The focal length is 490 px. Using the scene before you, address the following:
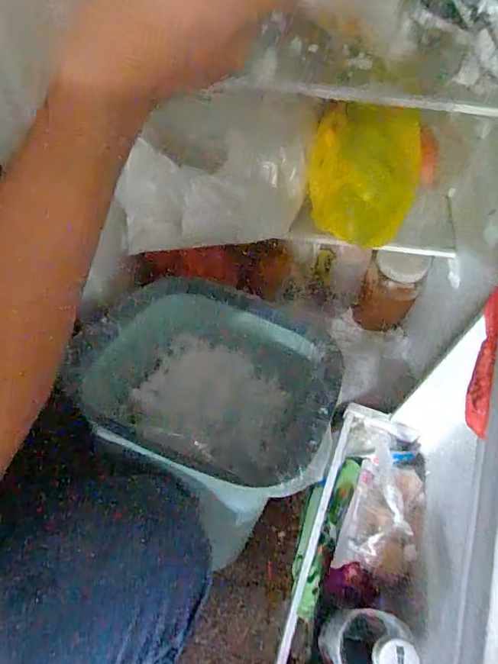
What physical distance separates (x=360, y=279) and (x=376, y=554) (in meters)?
0.352

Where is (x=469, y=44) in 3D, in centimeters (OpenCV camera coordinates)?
(20.4, -26.6, 44.9)

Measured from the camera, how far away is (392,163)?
0.533 metres

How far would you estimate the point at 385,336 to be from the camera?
0.759m

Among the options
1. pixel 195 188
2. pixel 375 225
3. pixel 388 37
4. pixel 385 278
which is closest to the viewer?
pixel 388 37

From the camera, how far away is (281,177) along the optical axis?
1.759 ft

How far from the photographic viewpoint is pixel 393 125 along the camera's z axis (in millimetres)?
534

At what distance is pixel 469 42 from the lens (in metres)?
0.450

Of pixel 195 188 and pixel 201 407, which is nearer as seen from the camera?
pixel 195 188

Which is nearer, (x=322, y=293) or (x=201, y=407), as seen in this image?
(x=201, y=407)

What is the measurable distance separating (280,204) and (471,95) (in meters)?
0.215

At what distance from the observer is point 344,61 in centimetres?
43.4

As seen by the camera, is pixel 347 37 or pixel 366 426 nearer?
pixel 347 37

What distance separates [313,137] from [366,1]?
5.56 inches

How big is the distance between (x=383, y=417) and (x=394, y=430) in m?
0.019

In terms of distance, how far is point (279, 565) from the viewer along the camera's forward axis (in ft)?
2.112

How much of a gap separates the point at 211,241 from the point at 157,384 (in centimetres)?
17.9

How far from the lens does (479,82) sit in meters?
0.424

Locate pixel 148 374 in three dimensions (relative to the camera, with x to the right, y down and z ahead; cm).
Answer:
(-11.9, 5.0, 57.7)

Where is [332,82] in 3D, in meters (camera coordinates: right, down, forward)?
(0.073, -0.217, 0.422)

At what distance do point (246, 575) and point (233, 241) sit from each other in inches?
17.08

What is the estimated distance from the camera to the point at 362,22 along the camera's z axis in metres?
0.427

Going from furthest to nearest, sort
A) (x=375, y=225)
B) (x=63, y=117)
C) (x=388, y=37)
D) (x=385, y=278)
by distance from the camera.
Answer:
(x=385, y=278)
(x=375, y=225)
(x=388, y=37)
(x=63, y=117)
